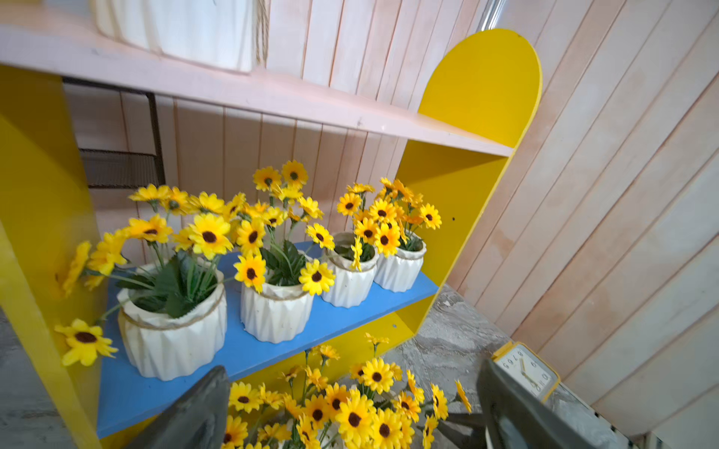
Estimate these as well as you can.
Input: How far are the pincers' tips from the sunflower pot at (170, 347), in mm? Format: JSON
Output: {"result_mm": 217}
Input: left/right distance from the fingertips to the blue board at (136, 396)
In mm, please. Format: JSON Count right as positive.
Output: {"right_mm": -200}
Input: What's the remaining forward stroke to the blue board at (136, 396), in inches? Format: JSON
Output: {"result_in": 3.1}
